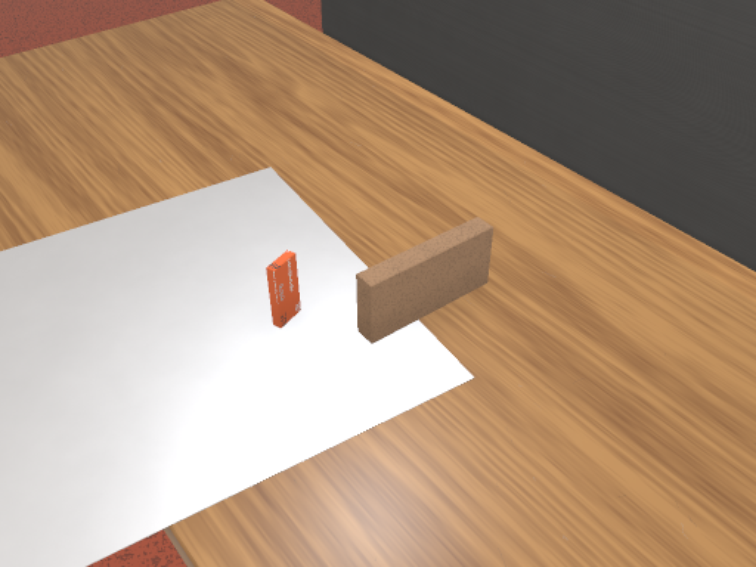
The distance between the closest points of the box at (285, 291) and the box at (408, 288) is 0.056 m.
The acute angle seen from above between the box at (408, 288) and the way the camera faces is 53 deg.
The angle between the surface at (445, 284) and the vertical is 0 deg.
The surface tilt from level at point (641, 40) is 90 deg.
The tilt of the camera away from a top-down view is 50 deg.
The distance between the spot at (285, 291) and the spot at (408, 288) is 0.100 m.
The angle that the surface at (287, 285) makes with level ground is 90 deg.
